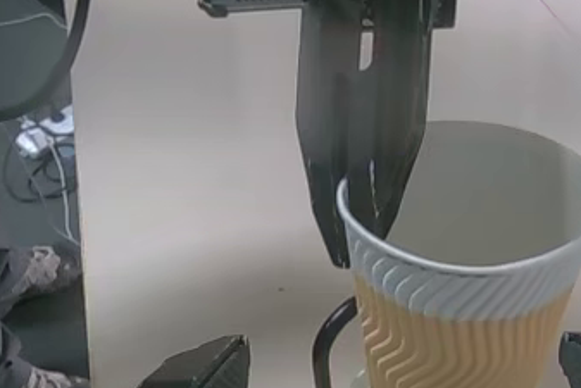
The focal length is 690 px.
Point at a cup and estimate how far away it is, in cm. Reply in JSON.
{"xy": [462, 294], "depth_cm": 16.6}
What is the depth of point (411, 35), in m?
0.171
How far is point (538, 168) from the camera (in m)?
0.194
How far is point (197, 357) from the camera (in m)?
0.089
